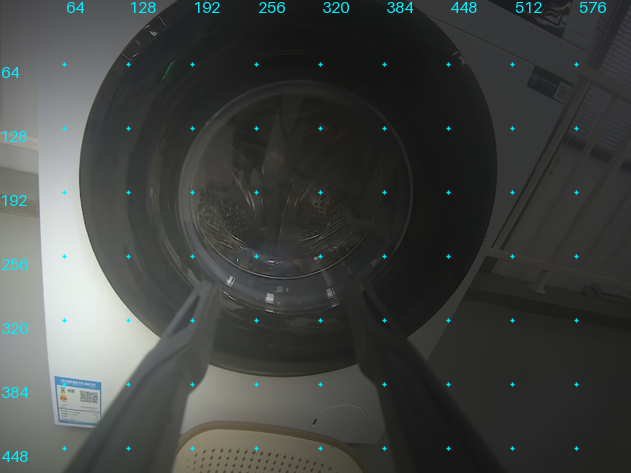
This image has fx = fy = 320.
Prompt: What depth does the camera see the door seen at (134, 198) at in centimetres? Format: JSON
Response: {"result_cm": 32.6}

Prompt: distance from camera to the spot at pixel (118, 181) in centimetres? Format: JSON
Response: {"result_cm": 30.6}

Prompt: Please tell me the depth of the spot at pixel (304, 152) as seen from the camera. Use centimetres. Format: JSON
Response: {"result_cm": 38.5}

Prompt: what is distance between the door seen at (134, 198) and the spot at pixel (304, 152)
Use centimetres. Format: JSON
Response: {"result_cm": 19.8}

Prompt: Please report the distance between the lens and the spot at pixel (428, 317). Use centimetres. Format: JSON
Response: {"result_cm": 45.3}

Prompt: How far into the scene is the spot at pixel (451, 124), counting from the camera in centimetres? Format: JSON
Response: {"result_cm": 35.2}

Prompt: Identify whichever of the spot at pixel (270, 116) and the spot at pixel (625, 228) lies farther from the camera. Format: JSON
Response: {"result": "spot at pixel (625, 228)"}

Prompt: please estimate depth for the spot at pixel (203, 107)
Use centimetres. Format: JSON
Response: {"result_cm": 31.6}

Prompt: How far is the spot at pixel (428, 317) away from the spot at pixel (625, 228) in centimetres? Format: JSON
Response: {"result_cm": 136.5}

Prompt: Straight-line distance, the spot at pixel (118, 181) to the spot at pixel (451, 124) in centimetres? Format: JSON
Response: {"result_cm": 35.3}

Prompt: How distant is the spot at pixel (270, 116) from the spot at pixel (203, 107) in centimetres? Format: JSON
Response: {"result_cm": 7.4}

